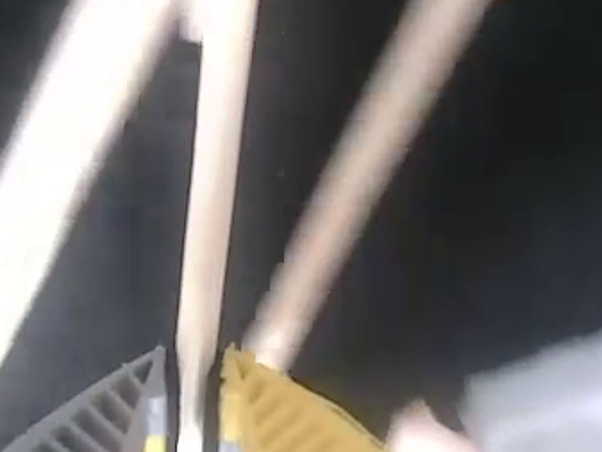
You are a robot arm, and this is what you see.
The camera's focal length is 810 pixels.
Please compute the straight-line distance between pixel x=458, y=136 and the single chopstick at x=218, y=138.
4.1 cm

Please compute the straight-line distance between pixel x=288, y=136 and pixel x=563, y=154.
4.8 cm

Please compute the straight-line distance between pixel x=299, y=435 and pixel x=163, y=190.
5.4 cm

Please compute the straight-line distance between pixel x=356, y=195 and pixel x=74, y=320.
5.8 cm

